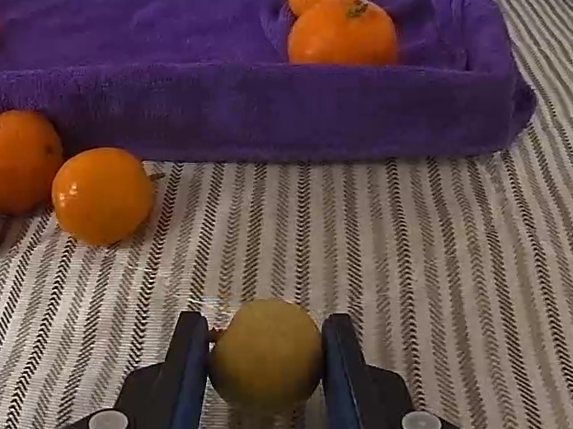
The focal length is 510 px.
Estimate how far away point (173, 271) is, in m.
0.159
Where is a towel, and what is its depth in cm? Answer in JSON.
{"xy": [172, 2], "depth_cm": 27.2}
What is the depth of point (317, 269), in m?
0.157
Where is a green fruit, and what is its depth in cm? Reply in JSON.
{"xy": [265, 354], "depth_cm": 10.8}
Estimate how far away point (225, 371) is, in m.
0.110
